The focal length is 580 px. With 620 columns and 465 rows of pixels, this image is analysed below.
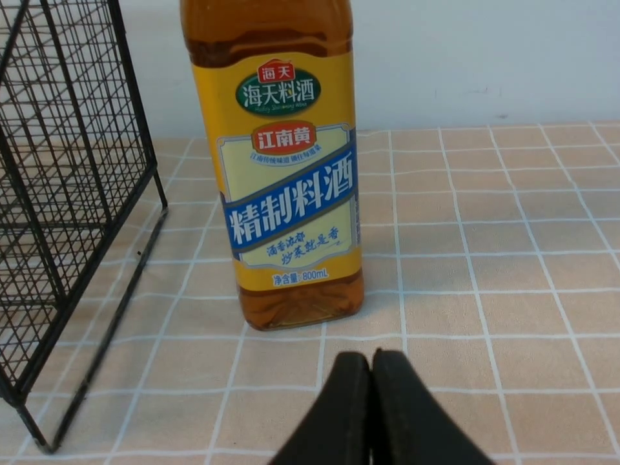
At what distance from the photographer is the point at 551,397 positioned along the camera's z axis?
0.923 feet

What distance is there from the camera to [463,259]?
1.245 ft

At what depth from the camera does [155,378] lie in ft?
1.062

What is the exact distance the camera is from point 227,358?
1.086ft

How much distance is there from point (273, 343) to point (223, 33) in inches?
6.82

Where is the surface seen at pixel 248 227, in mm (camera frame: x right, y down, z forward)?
(-31, -2, 297)

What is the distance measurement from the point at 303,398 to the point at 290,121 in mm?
140

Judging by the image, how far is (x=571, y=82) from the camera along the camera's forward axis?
1.814ft

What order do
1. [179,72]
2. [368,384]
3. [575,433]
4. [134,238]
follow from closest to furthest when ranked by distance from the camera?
1. [368,384]
2. [575,433]
3. [134,238]
4. [179,72]

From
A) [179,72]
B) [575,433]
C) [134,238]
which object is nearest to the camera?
[575,433]

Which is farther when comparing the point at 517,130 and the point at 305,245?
the point at 517,130

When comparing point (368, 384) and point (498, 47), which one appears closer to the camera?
point (368, 384)

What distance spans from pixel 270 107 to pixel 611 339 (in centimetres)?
21.8

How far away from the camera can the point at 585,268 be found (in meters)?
0.357

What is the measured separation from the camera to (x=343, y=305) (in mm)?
336

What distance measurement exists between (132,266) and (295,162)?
186 millimetres

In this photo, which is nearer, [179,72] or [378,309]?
[378,309]

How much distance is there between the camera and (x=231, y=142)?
27.0 cm

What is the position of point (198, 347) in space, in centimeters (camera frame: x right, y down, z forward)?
(-6.4, 6.6, 34.1)

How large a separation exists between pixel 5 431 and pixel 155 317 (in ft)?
0.320

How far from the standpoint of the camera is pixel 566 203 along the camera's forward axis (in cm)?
41.8

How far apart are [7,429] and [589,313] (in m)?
0.316

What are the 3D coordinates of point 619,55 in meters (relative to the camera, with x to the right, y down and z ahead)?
(0.290, -0.166, 0.536)
